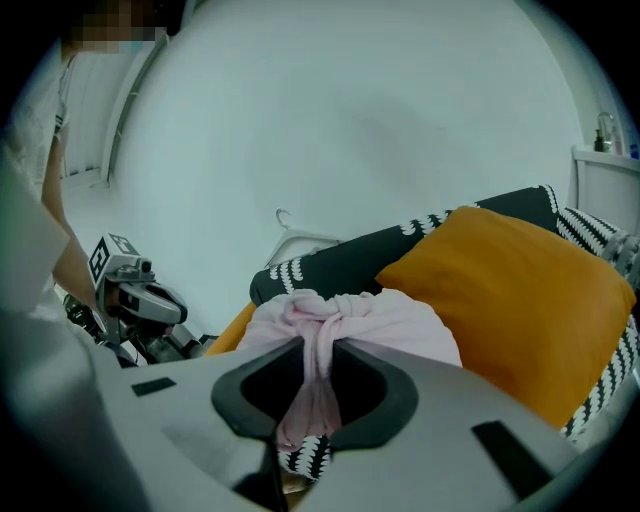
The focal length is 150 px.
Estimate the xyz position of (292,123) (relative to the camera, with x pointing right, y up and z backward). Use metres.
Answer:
(-0.097, 0.472, -0.422)

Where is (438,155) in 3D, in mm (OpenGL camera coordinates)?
(374, 326, -352)

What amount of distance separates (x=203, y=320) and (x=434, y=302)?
1687 millimetres

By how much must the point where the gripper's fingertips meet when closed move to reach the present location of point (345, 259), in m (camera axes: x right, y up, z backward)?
(0.097, 0.048, -0.428)

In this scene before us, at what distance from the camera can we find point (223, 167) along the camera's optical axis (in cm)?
55.0

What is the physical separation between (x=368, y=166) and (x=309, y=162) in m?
0.200

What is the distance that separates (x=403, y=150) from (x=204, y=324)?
1.878 m

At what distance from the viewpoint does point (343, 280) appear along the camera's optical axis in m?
0.551

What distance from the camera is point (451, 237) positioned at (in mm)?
269

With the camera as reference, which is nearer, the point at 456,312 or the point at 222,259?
the point at 456,312

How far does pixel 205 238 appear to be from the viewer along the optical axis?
29.03 inches

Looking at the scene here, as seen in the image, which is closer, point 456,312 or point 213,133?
point 456,312

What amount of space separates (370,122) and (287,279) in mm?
654

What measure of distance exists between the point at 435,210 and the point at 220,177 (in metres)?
0.883

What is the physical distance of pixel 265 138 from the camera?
464 mm

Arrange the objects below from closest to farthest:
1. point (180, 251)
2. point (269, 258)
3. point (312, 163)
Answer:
point (312, 163) < point (269, 258) < point (180, 251)

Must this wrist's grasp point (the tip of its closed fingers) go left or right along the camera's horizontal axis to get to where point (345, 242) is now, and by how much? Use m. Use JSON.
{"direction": "right", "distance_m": 0.099}

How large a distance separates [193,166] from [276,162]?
524mm

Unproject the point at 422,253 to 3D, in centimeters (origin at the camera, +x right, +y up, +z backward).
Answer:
(23.6, 1.1, -31.2)

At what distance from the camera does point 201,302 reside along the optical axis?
1029 millimetres

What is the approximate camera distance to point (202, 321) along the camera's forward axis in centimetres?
118.4

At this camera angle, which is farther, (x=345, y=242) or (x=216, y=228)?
(x=216, y=228)

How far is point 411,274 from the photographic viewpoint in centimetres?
30.8

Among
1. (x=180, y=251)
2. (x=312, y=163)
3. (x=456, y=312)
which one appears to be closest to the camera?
(x=456, y=312)

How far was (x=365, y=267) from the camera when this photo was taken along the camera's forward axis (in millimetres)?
511

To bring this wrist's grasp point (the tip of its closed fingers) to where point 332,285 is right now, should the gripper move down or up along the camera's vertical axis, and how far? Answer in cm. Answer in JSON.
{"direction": "down", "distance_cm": 5.1}

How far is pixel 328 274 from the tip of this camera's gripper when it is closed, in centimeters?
46.2
